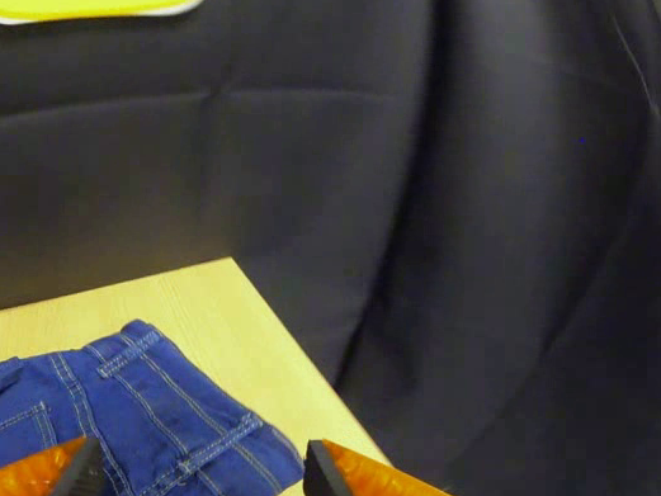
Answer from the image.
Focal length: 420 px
Input: How far does point (x=244, y=321) sit from point (x=481, y=303)? Report lengths in mm. Roughly is fine.
Output: Point (x=244, y=321) lies at a distance from point (x=481, y=303) of about 303 mm.
Input: Point (x=112, y=194) or point (x=420, y=398): which one is nearer the camera?
Output: Between point (x=112, y=194) and point (x=420, y=398), the lens is nearest to point (x=112, y=194).
Input: Estimate the camera's range to point (x=244, y=321). Report lengths in mm. Roughly is fine.
Output: Measured from the camera, point (x=244, y=321) is 403 mm away.
Input: What is the distance between the camera and point (x=415, y=287)? Report lengths in mm. Roughly is fine.
Output: The estimated depth of point (x=415, y=287) from the camera is 564 mm.
Input: distance camera point (x=501, y=242)
Report lengths in mm. Roughly is fine.
Output: The estimated depth of point (x=501, y=242) from the camera is 455 mm.
Input: From the camera's point of view, is point (x=4, y=221) more than 100 mm away?
Output: Yes.
